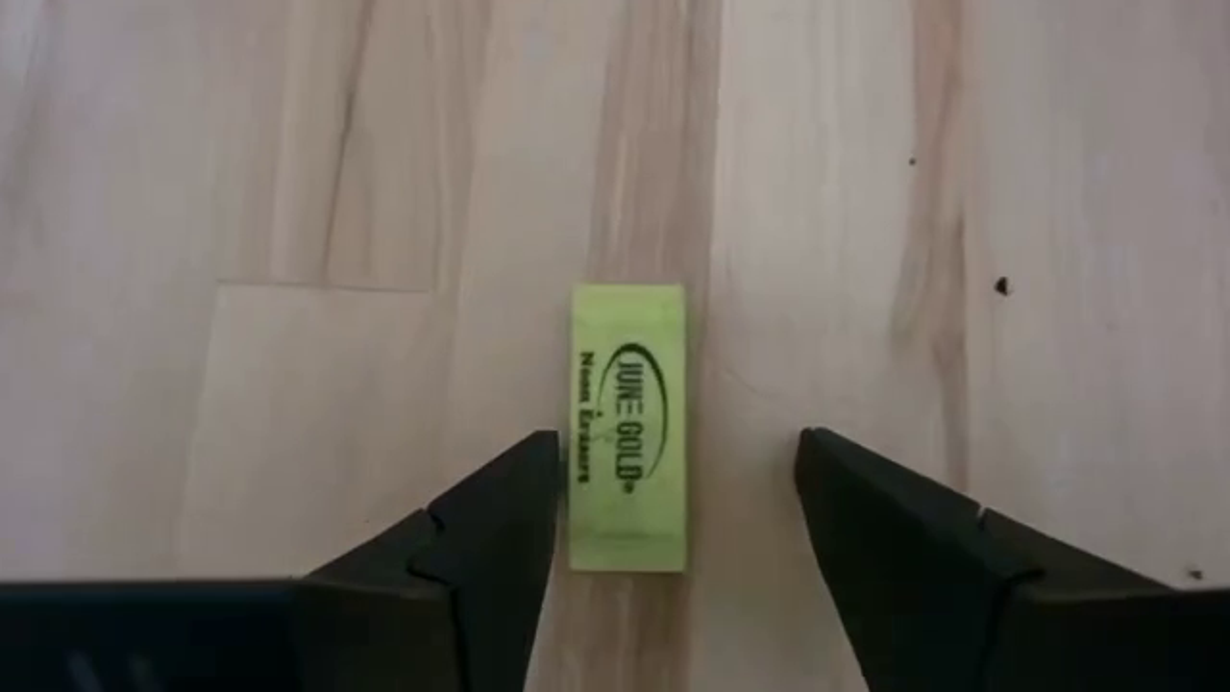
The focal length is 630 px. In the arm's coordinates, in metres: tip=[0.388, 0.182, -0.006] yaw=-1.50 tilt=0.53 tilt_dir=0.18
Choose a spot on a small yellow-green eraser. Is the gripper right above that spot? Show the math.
Small yellow-green eraser: pixel (629, 427)
Where the gripper would land: (678, 454)
Gap right in the picture ≈ -0.008 m
Gap up in the picture ≈ 0.005 m
Picture right, in the arm's axes = (cos(yaw), sin(yaw)) = (cos(-1.50), sin(-1.50)) = (0.071, -0.997)
Picture up, in the arm's axes = (-sin(yaw), cos(yaw)) = (0.997, 0.071)
Move = gap right * picture right + gap up * picture up = -0.008 * (0.071, -0.997) + 0.005 * (0.997, 0.071) = (0.004, 0.008) m
Target = tip + move = (0.388, 0.182) + (0.004, 0.008) = (0.392, 0.190) m
Length of the move = sqrt(0.004^2 + 0.008^2) = 0.009 m
Lined up (within 0.02 m)? 0.009 < 0.02, so yes
